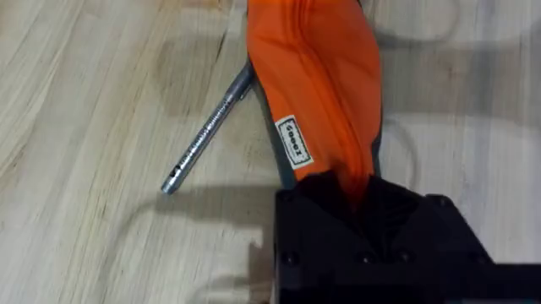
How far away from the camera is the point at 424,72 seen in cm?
28.1

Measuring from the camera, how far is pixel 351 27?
0.191m

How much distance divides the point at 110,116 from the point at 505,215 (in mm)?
343

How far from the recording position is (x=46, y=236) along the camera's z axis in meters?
0.244

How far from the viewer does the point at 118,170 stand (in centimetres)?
25.7

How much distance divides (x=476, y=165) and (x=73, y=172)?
340 millimetres

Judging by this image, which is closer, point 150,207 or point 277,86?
point 277,86

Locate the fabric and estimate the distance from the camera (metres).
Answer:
(321, 84), 0.174 metres

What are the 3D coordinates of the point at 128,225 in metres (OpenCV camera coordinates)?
(-0.112, 0.057, 0.247)

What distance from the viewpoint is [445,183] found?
0.259m

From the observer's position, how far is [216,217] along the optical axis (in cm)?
24.9

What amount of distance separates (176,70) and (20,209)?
170 mm

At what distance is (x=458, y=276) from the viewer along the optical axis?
93mm

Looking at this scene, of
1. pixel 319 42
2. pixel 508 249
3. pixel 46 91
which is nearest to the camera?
pixel 319 42

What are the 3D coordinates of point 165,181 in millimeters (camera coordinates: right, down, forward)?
(-83, 22, 247)

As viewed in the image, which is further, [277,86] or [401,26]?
[401,26]

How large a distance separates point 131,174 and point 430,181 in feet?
0.822

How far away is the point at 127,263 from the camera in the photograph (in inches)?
9.48
